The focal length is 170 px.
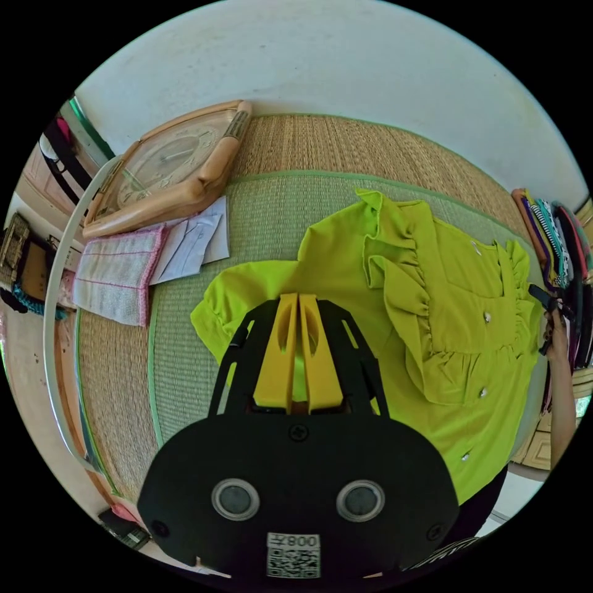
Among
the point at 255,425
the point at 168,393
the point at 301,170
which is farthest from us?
the point at 301,170

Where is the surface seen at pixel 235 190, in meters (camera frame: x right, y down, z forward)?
(-0.104, -0.185, 0.242)

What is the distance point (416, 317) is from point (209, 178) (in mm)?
327

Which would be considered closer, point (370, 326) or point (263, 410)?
point (263, 410)

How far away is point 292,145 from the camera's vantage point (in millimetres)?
261

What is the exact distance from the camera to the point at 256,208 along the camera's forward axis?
235 millimetres

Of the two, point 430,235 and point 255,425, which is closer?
point 255,425

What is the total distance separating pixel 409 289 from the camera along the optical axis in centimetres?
19.8

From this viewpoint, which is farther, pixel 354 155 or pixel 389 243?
pixel 354 155

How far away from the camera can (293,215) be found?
23.2cm

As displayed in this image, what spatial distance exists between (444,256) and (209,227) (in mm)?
366

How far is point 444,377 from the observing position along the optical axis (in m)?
0.182

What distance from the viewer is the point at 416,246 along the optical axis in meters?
0.211

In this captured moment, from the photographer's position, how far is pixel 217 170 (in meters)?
0.181

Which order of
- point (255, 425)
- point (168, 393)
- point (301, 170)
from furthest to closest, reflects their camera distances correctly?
1. point (301, 170)
2. point (168, 393)
3. point (255, 425)

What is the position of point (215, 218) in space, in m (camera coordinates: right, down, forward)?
(-0.121, -0.123, 0.223)

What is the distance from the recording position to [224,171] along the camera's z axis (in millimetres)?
201

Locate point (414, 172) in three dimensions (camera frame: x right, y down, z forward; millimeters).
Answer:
(245, -275, 255)

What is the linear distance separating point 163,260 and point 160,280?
3.3cm

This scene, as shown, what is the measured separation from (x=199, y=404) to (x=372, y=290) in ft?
0.904

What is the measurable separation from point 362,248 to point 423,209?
0.147 m

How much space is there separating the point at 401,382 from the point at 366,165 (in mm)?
368

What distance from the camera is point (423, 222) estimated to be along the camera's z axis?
8.63 inches
